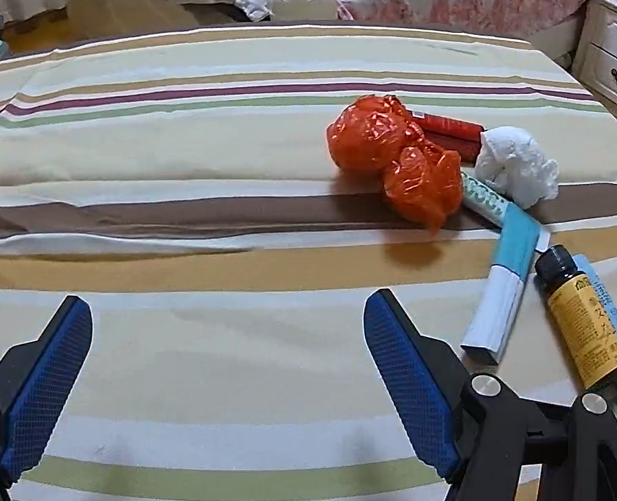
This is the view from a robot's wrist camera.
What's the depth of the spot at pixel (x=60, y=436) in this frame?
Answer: 12.7 cm
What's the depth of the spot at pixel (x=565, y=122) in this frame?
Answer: 29.1 cm
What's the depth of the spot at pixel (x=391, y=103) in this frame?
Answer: 20.6 cm
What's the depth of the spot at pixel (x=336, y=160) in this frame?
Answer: 20.4 cm
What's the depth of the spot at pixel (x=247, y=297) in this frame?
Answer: 17.7 cm
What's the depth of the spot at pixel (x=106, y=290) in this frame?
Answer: 17.1 cm
